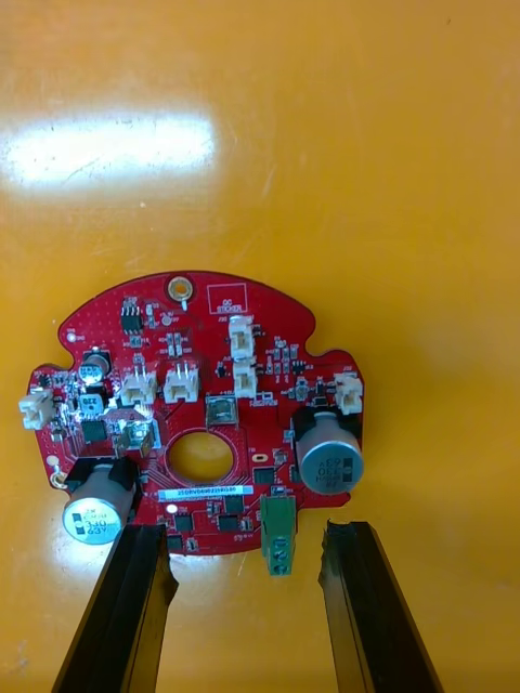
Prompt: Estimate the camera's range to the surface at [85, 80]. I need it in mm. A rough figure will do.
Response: about 108 millimeters

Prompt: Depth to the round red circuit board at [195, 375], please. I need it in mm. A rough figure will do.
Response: about 109 millimeters

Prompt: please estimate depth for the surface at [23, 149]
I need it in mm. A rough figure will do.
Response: about 111 millimeters

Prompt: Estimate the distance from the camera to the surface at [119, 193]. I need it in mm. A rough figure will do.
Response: about 113 millimeters

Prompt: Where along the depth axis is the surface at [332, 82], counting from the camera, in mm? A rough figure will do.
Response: about 108 millimeters

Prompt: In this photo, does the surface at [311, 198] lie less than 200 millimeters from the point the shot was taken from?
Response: yes

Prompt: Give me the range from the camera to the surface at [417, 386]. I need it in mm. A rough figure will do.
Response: about 124 millimeters

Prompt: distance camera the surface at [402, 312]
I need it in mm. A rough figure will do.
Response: about 119 millimeters

